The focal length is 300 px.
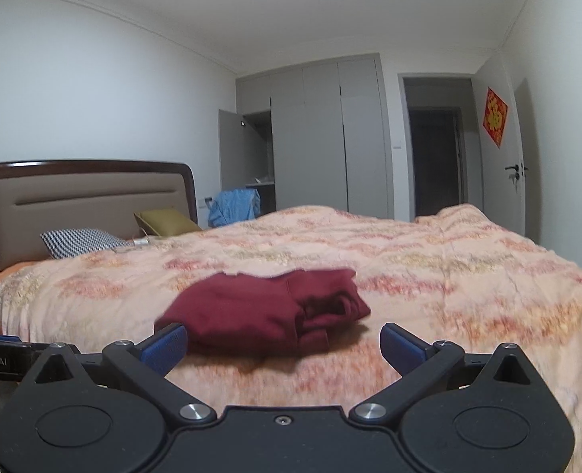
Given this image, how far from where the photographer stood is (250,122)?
12.211ft

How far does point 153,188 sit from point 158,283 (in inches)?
66.99

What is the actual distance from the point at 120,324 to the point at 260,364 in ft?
0.850

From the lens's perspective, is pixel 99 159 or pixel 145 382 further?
pixel 99 159

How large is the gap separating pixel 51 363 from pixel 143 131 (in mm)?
2653

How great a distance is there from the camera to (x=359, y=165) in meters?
3.077

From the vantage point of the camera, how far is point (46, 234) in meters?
1.159

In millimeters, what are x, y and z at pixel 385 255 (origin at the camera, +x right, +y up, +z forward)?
(263, -50, 808)

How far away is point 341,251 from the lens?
2.996 ft

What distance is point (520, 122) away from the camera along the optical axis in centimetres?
214.5

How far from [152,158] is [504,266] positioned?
8.463 feet

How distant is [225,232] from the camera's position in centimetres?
150.0

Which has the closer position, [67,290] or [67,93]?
[67,290]

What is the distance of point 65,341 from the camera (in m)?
0.382

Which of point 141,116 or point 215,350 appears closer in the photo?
point 215,350

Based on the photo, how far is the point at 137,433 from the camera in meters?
0.043

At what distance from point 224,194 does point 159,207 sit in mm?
1059

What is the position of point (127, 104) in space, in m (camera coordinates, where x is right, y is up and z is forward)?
(-1.344, 1.120, 2.051)

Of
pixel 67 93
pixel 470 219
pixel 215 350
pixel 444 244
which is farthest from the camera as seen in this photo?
pixel 67 93

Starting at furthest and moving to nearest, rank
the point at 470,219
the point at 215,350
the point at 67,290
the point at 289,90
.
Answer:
the point at 289,90
the point at 470,219
the point at 67,290
the point at 215,350

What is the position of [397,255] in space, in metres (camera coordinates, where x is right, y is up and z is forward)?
(0.290, -0.048, 0.781)

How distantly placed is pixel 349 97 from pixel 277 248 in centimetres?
264.5

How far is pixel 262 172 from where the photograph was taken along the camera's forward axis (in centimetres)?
403.6
